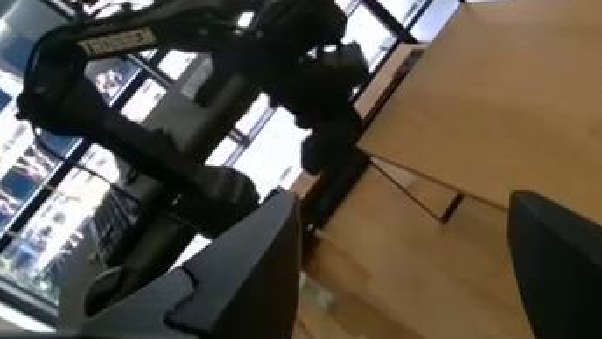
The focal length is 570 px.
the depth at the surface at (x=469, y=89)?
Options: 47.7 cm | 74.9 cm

47.7 cm

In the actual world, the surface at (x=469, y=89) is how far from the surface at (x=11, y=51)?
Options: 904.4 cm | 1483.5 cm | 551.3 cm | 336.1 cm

336.1 cm

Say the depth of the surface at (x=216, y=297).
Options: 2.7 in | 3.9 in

2.7 in

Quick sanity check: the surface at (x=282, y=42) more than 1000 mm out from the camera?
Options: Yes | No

No

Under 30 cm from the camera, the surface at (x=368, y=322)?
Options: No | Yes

No

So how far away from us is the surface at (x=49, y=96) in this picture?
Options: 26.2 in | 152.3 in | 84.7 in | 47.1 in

26.2 in

